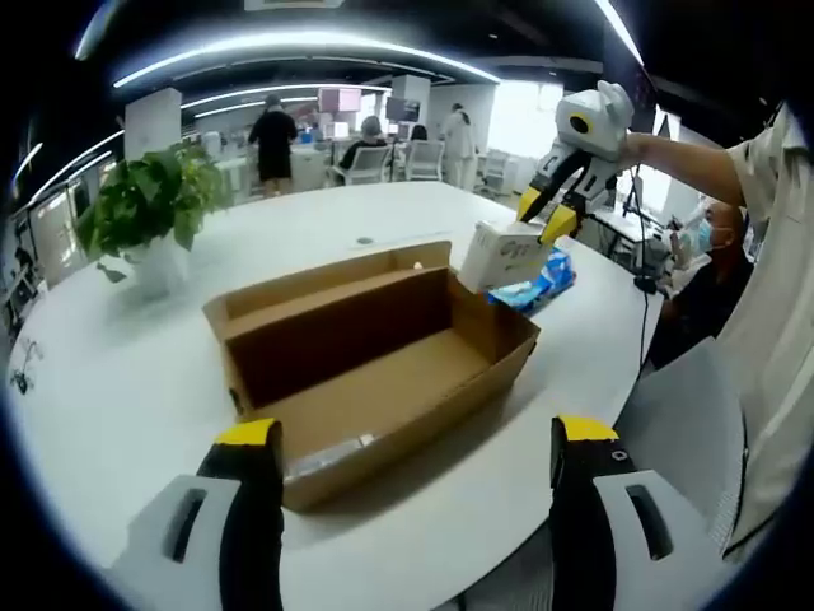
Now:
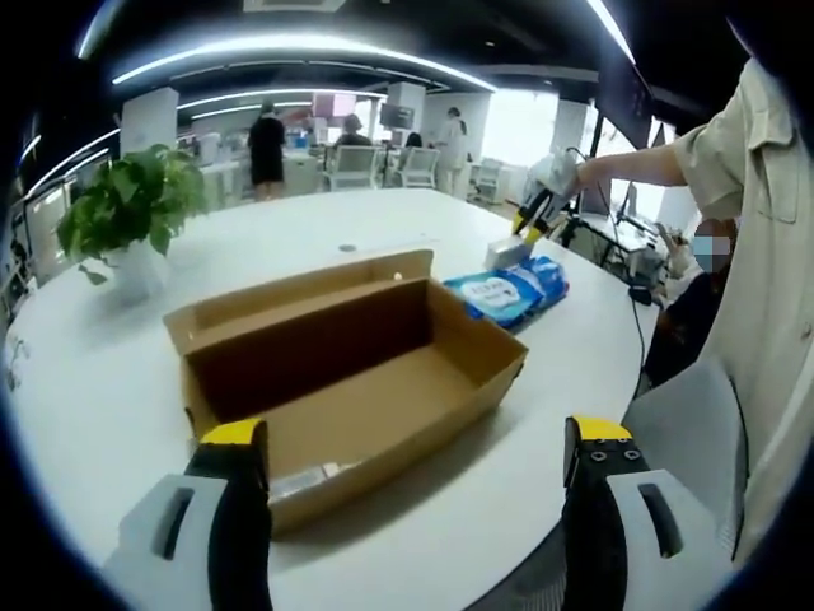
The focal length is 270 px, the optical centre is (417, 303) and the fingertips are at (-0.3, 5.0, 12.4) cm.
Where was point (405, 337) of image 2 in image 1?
[427, 322]
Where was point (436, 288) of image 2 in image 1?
[455, 276]
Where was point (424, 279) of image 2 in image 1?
[444, 268]
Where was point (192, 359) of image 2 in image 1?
[231, 344]
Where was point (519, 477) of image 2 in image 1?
[533, 448]
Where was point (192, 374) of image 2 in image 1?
[232, 359]
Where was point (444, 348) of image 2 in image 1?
[463, 331]
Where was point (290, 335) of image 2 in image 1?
[325, 320]
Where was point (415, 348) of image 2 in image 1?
[437, 331]
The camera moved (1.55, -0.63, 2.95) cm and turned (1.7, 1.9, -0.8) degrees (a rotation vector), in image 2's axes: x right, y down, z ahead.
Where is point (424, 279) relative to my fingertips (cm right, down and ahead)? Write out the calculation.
In image 1: (444, 268)
Lens distortion: too large to triangulate
Depth ≈ 32.5 cm
Right of the camera = (x - centre x) * depth / focal length = (424 - 417) * 32.5 / 270 = 0.8 cm
Down from the camera = (y - centre y) * depth / focal length = (279 - 303) * 32.5 / 270 = -2.9 cm
From the fingertips = (right, down, depth) - fingertips = (0.8, -2.9, 32.5) - (-0.3, 5.0, 12.4) = (1.1, -7.9, 20.1) cm
Between the fingers? no
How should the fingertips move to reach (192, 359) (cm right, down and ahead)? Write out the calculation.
In image 1: (231, 344)
Lens distortion: too large to triangulate
Depth ≈ 17.6 cm
Right of the camera ≈ -20.3 cm
Down from the camera ≈ 5.1 cm
From the fingertips = (right, down, depth) - fingertips = (-20.3, 5.1, 17.6) - (-0.3, 5.0, 12.4) = (-20.0, 0.1, 5.2) cm
Between the fingers? no
